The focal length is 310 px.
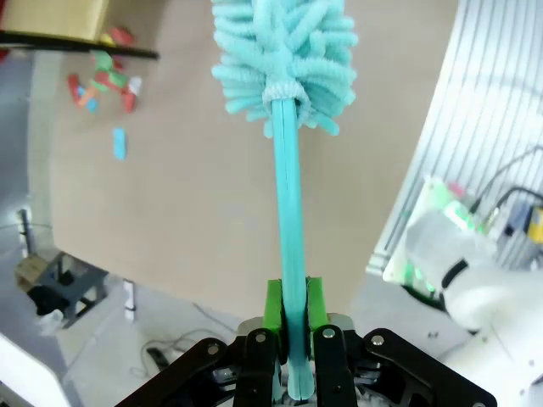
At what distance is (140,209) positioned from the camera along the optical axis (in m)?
0.477

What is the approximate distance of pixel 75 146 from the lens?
44.9 centimetres

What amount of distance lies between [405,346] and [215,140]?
0.387m

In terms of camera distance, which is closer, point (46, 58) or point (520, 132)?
point (520, 132)

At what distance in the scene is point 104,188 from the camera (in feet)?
1.545

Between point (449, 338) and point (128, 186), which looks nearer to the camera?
point (128, 186)

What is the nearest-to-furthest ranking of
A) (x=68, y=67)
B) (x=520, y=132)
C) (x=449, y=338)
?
(x=68, y=67)
(x=520, y=132)
(x=449, y=338)

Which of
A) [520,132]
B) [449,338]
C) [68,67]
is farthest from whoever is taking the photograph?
[449,338]

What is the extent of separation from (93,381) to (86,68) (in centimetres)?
290.1

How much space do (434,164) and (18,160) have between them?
2.178m

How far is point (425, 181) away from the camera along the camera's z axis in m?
0.544

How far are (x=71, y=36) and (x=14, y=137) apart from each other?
72.90 inches

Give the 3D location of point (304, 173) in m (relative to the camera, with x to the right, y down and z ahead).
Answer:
(0.040, -0.050, 0.431)

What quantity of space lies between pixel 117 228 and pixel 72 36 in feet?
1.128

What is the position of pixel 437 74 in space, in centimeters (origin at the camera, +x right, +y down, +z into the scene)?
(22.6, -18.8, 36.1)

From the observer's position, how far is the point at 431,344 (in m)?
1.573

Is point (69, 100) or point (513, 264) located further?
point (513, 264)

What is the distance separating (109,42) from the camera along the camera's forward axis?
1.254ft

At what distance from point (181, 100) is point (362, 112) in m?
0.254

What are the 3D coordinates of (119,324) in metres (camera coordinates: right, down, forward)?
(-1.052, 0.778, 1.794)

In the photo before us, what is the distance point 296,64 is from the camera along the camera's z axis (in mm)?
110

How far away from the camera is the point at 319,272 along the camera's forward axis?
0.485 meters

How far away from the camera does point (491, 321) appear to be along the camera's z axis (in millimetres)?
308
